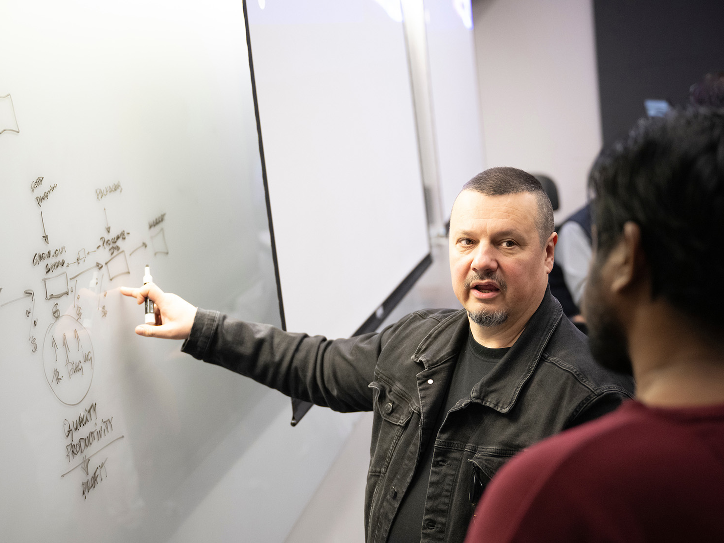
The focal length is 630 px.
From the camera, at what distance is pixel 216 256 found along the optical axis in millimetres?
1494

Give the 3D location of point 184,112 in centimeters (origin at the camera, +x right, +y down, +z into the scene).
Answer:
(-40, -36, 141)

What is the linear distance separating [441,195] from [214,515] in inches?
99.0

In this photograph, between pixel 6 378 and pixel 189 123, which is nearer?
pixel 6 378

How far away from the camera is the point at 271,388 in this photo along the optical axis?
1539 mm

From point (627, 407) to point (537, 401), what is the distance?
0.58m

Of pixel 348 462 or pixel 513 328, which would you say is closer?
pixel 513 328

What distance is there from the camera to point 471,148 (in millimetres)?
4722

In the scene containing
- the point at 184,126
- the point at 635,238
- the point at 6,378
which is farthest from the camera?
the point at 184,126

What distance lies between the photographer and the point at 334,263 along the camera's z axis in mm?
2032

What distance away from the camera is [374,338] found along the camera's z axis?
56.5 inches

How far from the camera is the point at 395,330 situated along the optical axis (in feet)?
4.60

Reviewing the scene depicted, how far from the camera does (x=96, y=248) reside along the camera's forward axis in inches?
44.5

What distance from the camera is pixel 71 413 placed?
1062 millimetres

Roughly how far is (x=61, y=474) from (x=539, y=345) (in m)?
0.85

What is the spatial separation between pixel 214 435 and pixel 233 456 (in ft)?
0.34

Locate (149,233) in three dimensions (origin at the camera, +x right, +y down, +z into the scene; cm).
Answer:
(-43, -8, 127)

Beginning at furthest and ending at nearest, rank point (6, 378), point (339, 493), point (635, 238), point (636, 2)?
point (636, 2) > point (339, 493) > point (6, 378) > point (635, 238)

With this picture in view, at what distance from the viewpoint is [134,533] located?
121 centimetres

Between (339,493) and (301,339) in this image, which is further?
(339,493)

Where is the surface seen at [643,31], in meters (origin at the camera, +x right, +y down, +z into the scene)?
(2.35, -2.01, 5.35)

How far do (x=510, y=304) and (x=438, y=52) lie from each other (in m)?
2.83

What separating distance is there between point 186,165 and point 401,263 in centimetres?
156
